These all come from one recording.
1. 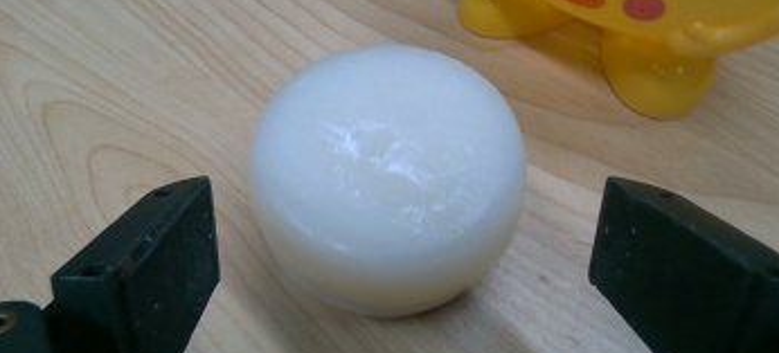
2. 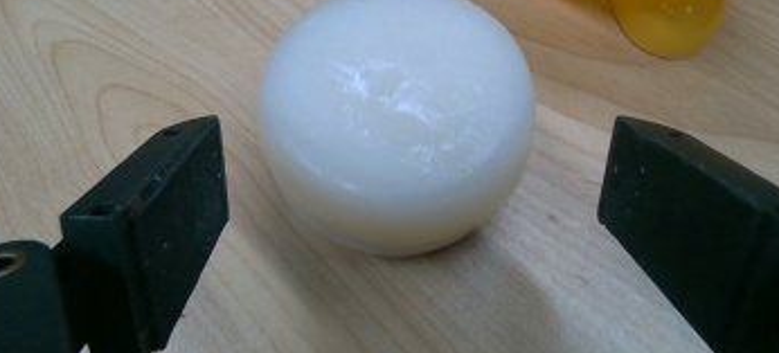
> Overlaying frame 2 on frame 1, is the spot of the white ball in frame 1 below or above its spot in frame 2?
Below.
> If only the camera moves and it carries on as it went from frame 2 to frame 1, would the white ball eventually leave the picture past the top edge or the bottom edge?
The bottom edge.
